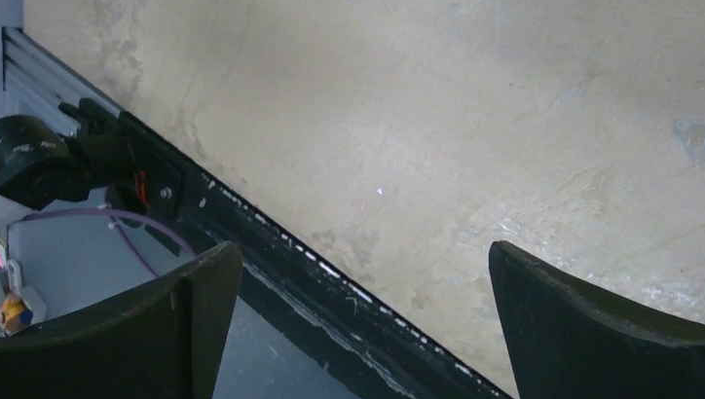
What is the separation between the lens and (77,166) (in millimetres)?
447

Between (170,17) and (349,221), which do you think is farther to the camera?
(170,17)

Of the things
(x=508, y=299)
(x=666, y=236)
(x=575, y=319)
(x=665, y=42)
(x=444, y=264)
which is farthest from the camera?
(x=444, y=264)

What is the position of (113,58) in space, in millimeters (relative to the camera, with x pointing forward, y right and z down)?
(521, -289, -170)

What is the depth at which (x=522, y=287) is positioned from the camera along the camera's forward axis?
11.6 cm

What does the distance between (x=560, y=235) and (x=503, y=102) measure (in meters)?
0.106

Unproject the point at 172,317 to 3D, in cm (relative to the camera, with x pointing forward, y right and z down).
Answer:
(9.9, -4.1, 2.7)

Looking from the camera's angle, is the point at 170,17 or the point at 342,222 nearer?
the point at 342,222

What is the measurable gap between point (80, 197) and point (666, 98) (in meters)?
0.539

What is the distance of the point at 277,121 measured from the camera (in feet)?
1.359

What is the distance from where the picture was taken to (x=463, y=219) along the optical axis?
34.0 cm

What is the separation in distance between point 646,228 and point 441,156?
0.151 meters

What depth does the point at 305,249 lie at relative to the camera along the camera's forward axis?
435 millimetres

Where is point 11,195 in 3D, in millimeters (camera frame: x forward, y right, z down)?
(410, -323, -4)

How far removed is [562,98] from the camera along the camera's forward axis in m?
0.282

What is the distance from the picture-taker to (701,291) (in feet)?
0.873

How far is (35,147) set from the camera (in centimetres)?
41.6

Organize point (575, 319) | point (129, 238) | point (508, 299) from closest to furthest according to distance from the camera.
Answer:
point (575, 319) → point (508, 299) → point (129, 238)

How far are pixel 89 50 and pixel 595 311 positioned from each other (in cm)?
63.2

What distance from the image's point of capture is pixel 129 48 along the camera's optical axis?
0.501 meters

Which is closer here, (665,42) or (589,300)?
(589,300)

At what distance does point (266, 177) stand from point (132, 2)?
0.832 ft

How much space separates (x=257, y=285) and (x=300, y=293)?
5.6 centimetres
